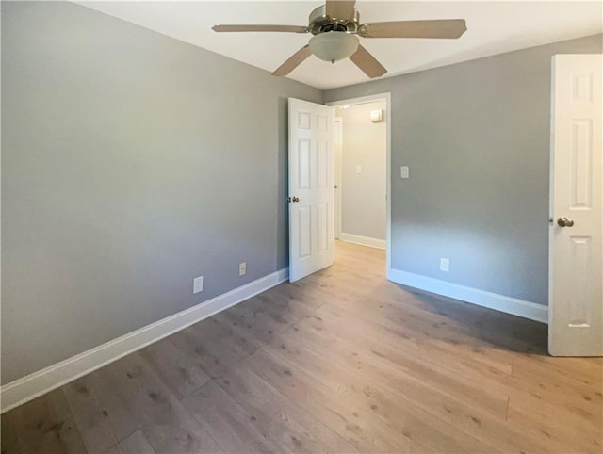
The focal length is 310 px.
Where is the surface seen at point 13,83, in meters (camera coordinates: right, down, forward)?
(-1.51, -0.75, 1.60)

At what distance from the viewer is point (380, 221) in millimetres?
4957

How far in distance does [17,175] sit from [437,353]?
278 centimetres

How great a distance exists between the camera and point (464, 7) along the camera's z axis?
1.83 metres

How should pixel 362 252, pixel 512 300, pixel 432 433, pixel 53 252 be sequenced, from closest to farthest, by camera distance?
pixel 432 433 < pixel 53 252 < pixel 512 300 < pixel 362 252

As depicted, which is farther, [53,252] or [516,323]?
[516,323]

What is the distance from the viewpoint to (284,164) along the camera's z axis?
3.36 m

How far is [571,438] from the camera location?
57.2 inches

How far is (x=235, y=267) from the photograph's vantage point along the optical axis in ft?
9.55

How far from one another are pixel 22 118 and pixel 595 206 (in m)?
3.44

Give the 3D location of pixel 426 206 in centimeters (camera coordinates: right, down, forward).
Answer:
(129, -21, 315)

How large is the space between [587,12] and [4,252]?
3.71m

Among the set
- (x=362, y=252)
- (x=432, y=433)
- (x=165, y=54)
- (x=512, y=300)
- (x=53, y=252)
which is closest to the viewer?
(x=432, y=433)

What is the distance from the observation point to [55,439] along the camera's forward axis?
1478 mm

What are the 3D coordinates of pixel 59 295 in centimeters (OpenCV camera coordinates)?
(-146, 41, 184)

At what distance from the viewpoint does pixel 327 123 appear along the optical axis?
380 centimetres

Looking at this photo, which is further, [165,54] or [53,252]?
[165,54]

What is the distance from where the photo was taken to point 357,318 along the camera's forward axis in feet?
8.68

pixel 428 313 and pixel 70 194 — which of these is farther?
pixel 428 313

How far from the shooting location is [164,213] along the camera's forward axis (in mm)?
2318

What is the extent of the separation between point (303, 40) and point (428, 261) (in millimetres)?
2388

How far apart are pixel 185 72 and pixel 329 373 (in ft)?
7.92

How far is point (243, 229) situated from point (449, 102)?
7.56 ft
